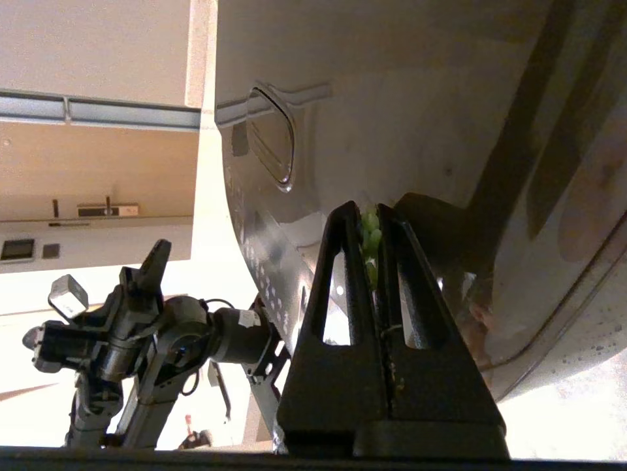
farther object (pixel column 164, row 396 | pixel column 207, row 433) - Pixel column 207, row 433
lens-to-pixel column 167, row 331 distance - 58 centimetres
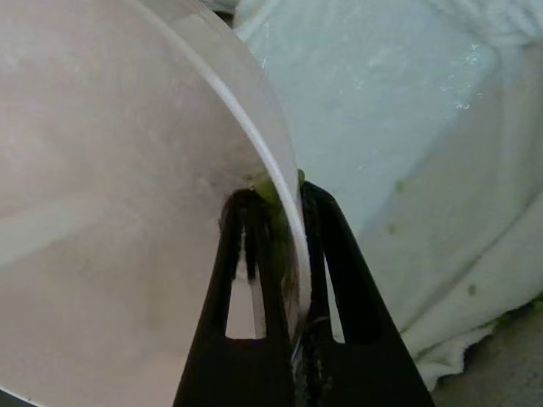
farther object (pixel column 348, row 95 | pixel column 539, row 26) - Pixel column 348, row 95
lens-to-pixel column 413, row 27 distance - 32 centimetres
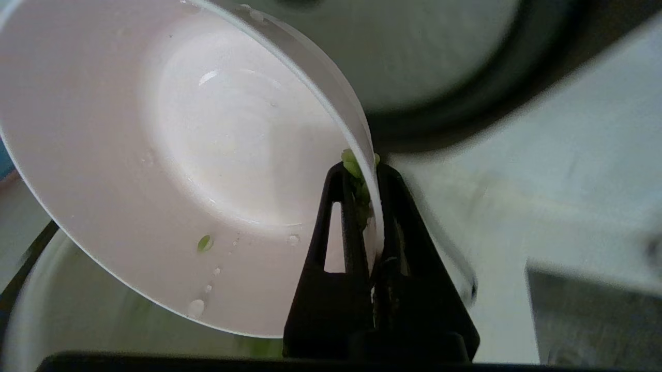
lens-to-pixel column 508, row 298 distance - 46 centimetres
